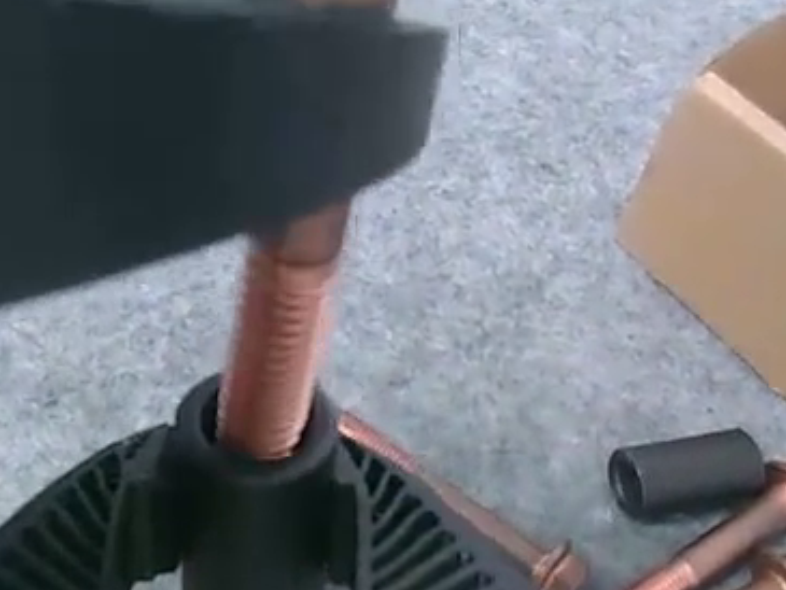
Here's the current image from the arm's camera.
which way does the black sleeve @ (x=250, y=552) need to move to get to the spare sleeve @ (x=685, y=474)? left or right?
Right.

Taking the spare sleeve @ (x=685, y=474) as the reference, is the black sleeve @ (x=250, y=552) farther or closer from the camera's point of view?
Closer.

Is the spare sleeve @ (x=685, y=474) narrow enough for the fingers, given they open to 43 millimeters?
Yes.

